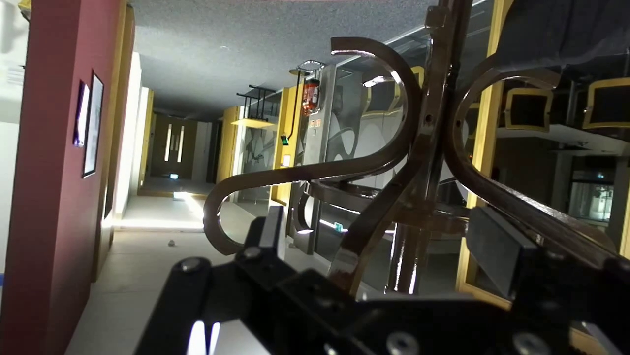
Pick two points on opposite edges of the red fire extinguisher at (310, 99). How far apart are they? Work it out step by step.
True size ≈ 59.4 cm
Edges: (309, 115), (312, 78)
Size in the image = √((312 - 309)² + (115 - 78)²) = 37 px
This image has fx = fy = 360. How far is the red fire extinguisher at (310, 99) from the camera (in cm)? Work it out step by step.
Distance from the camera = focal length · true size / size in the image = 360 · 59.4 / 37 = 577.9 cm
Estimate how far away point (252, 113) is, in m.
7.43
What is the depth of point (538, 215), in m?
0.32
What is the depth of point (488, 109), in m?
2.96
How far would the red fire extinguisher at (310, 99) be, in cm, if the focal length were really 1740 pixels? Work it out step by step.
Distance from the camera = focal length · true size / size in the image = 1740 · 59.4 / 37 = 2793.4 cm
